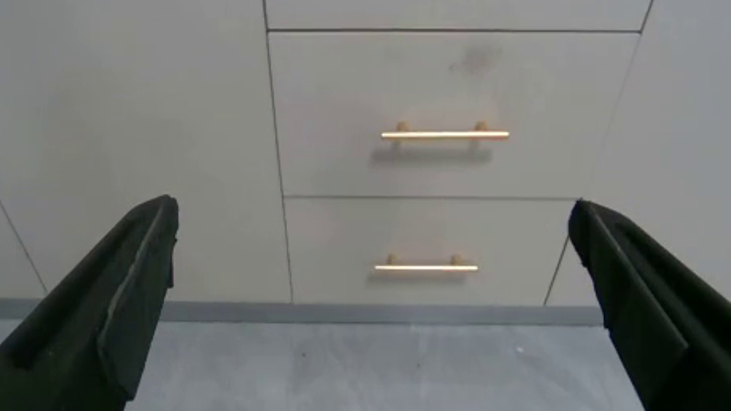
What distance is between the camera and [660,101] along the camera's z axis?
693 mm

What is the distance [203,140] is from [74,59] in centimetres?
17.5

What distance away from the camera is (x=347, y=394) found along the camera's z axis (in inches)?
32.25

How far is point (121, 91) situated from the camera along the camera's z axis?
63.8 cm

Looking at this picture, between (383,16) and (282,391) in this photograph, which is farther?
(282,391)

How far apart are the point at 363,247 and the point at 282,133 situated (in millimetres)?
239

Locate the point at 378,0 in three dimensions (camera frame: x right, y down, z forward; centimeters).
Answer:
(1.3, -22.5, 58.6)

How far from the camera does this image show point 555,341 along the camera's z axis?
0.926 metres

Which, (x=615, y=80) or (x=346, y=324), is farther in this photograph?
(x=346, y=324)

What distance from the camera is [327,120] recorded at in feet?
2.223

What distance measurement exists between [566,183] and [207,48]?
1.706 ft

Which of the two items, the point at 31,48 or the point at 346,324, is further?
the point at 346,324

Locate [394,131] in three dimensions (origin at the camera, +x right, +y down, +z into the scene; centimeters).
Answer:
(3.6, -9.6, 69.3)

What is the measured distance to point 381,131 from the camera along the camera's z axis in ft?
2.277

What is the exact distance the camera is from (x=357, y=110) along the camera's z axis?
0.671 meters

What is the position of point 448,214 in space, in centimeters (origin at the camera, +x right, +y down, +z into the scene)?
(12.1, 1.4, 78.9)

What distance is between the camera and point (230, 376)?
0.836 metres

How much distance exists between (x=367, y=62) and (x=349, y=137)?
0.344 feet

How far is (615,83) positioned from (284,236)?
49.5 centimetres

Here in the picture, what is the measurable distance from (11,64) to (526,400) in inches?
33.69

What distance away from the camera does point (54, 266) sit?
827 mm
